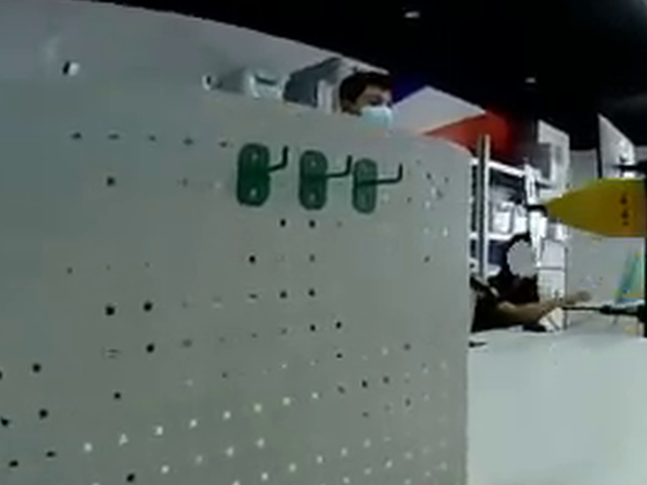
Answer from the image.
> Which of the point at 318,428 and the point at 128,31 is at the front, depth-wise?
point at 318,428
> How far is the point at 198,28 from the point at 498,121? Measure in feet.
10.2
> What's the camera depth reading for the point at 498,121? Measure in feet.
16.2
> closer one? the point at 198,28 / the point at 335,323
point at 335,323
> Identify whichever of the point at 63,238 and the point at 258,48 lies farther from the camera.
point at 258,48
